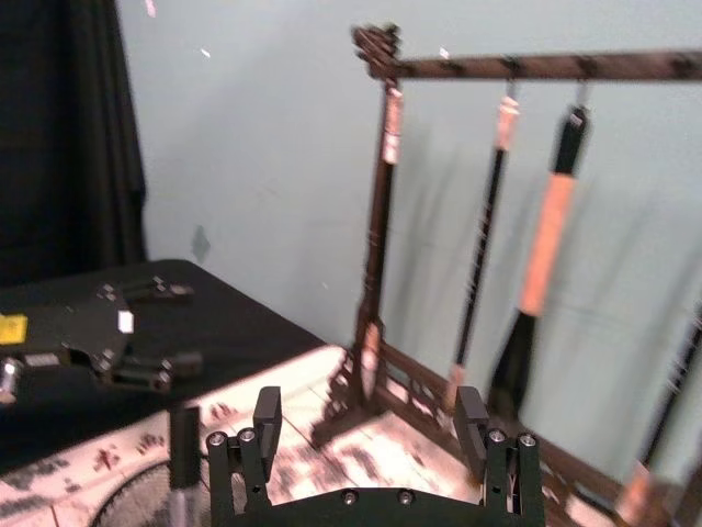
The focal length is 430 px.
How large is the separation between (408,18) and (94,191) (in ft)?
2.27

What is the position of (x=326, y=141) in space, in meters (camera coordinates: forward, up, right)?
(0.552, 0.157, -0.028)

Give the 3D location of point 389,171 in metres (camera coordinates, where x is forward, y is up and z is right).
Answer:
(0.359, 0.076, 0.035)

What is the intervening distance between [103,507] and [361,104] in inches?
18.15

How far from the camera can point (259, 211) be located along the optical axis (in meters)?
0.68

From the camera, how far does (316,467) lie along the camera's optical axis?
396 mm

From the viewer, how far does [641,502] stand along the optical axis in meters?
0.27

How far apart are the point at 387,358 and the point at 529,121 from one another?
24.7 cm

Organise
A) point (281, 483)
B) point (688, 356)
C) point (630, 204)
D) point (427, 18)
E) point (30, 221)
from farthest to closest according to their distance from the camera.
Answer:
point (30, 221), point (427, 18), point (281, 483), point (630, 204), point (688, 356)

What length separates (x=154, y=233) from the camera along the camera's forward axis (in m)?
1.00

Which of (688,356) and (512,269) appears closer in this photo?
(688,356)

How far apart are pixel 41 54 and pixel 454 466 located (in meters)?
0.89

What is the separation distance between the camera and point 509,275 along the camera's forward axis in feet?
1.32

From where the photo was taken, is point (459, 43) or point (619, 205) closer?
point (619, 205)

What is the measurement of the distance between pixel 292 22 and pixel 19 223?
0.59 m

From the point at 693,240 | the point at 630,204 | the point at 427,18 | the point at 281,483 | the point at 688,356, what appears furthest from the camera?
the point at 427,18

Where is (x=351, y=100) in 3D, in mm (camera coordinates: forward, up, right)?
(511, 193, 4)

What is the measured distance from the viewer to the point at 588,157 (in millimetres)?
338

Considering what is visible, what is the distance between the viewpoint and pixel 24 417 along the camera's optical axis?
0.42 meters

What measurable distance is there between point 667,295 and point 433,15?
320mm

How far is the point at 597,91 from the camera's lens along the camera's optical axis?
0.33 metres

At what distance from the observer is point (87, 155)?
0.82 meters

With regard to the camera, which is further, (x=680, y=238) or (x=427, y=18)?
(x=427, y=18)
